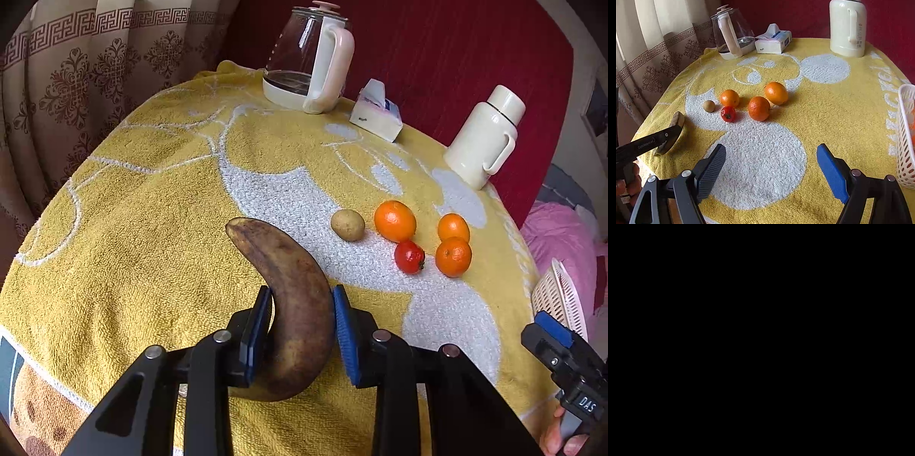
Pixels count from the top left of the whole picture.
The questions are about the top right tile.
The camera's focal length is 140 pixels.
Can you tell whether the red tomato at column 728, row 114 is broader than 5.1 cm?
No.
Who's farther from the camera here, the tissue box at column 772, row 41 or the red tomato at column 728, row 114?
Farther: the tissue box
